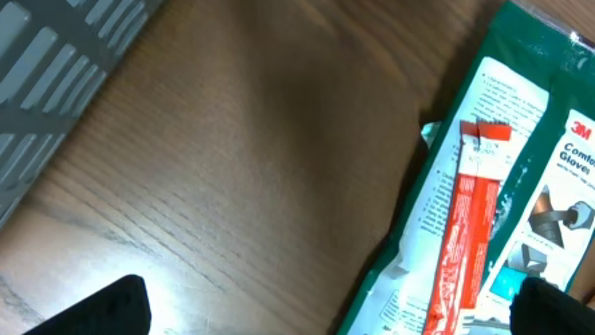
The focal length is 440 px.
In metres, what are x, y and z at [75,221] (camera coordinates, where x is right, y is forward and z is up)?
(-0.130, 0.266, -0.031)

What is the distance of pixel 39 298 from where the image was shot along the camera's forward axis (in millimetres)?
263

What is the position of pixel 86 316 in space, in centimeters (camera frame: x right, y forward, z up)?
(-3.7, 8.0, -2.6)

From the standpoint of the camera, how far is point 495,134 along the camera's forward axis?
10.27 inches

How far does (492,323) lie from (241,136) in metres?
0.202

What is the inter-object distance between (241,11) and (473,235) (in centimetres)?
20.3

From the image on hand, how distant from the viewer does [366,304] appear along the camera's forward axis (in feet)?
0.910

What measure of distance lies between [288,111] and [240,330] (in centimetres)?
14.2

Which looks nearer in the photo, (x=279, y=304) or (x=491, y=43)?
(x=491, y=43)

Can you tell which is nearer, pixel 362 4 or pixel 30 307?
pixel 30 307

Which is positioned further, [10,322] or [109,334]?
[10,322]

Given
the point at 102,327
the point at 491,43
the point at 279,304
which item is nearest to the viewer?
the point at 102,327

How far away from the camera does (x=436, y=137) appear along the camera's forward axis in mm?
270

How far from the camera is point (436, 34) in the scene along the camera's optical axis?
29.9 centimetres

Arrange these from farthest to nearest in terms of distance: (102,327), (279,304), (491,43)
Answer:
(279,304) → (491,43) → (102,327)

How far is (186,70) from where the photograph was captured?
0.274 m

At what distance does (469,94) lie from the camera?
0.262 metres

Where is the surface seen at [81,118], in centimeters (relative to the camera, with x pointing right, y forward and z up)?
(-12.7, 26.4, 2.9)

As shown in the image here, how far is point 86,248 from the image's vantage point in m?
0.267

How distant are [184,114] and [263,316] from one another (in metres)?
0.137

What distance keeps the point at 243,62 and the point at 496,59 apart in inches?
6.28

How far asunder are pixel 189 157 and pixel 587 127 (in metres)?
0.255

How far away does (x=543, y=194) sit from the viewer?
269 mm
